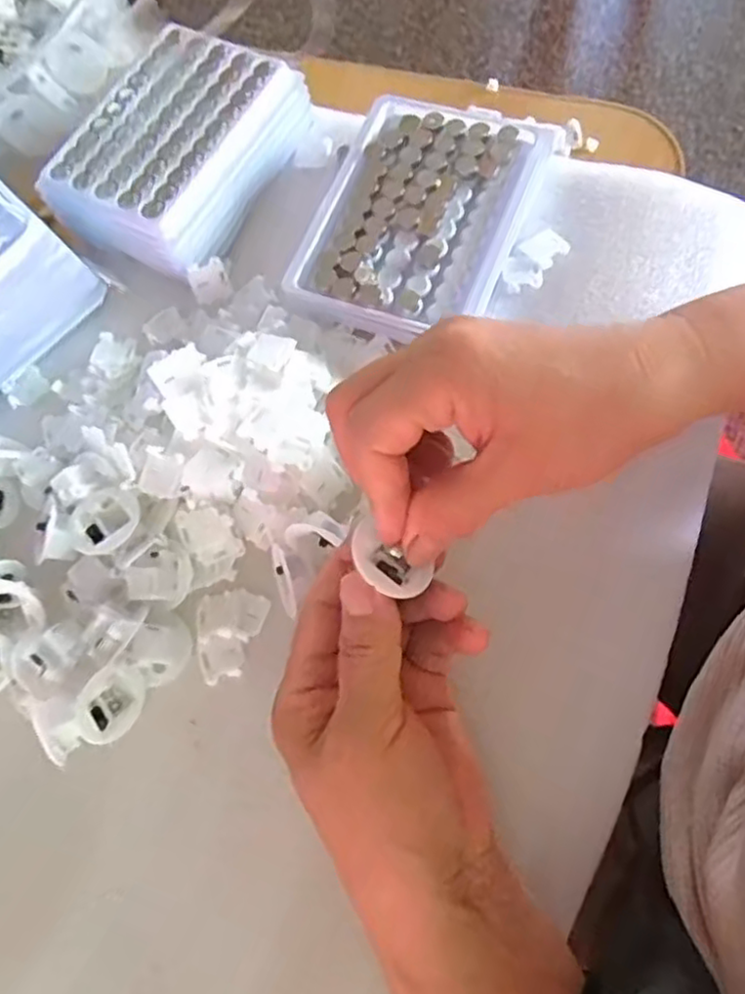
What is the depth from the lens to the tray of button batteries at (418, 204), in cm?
33.8
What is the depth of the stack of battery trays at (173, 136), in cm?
36.5
